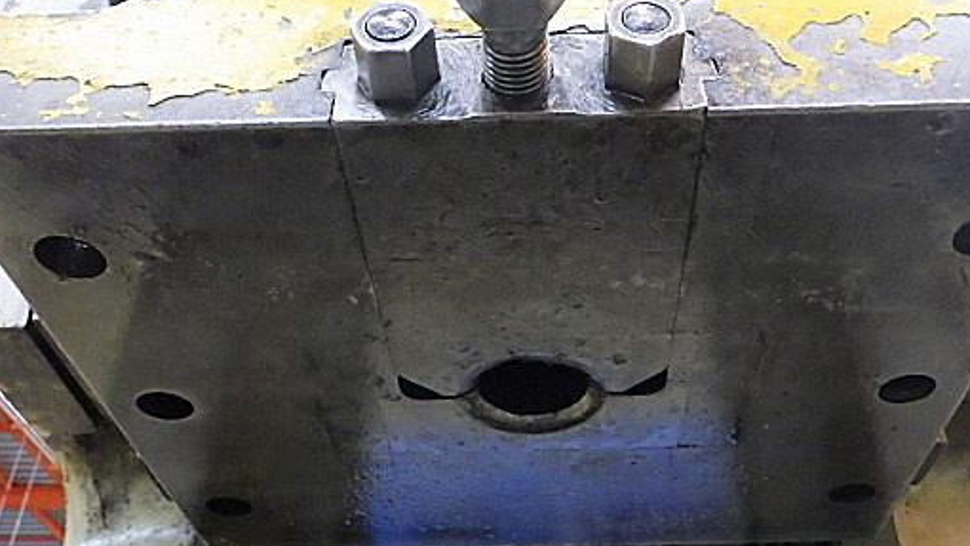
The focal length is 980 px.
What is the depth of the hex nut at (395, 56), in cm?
31.8
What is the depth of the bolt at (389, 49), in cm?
31.8
